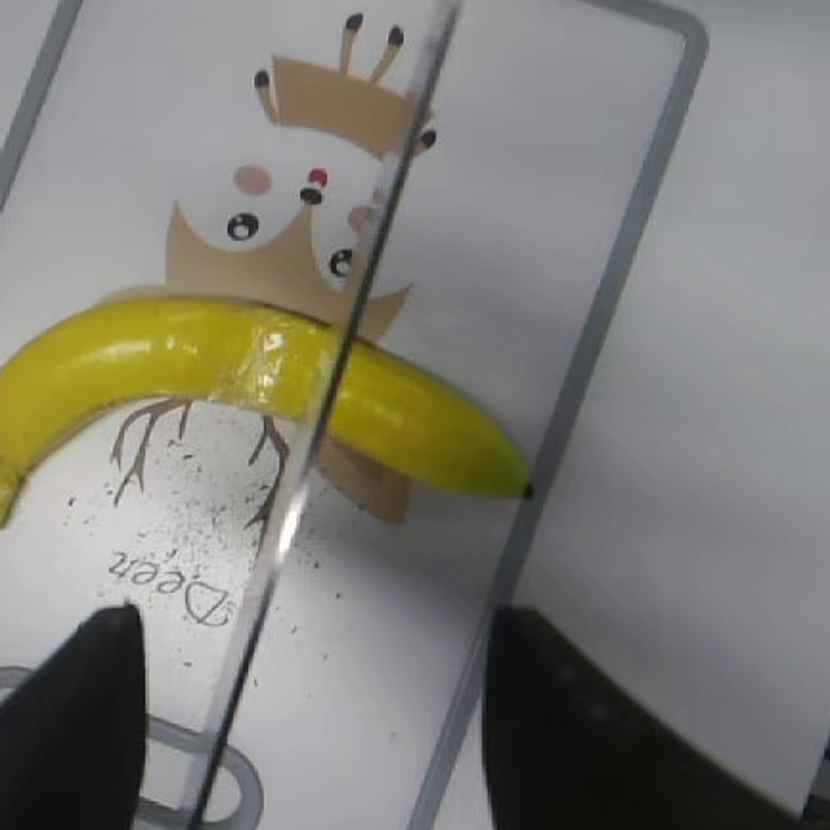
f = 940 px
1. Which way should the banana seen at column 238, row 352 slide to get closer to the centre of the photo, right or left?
right
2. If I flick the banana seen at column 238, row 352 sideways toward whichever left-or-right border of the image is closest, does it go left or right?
left
